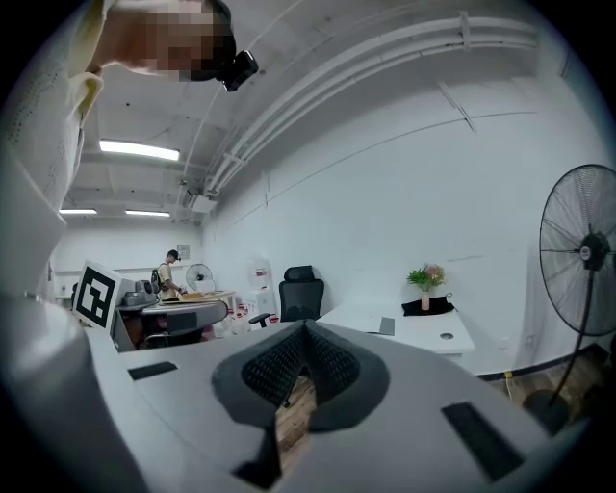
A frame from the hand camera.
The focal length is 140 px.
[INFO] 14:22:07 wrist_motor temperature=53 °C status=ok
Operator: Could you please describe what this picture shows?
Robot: A fisheye view of a white-walled workspace with desks, an office chair, a vase of flowers, fans and people, seen past a gripper in the foreground.
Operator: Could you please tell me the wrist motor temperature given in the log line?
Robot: 53 °C
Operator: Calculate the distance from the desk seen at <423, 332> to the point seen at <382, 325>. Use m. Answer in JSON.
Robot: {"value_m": 0.23}
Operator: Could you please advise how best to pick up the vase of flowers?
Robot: Gently grip the vase, keeping it upright.
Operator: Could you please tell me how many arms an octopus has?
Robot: An octopus has eight arms.
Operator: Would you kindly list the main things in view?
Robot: Desks, office chair, flowers in a vase, fans, people, ceiling lights, black-and-white marker, gripper
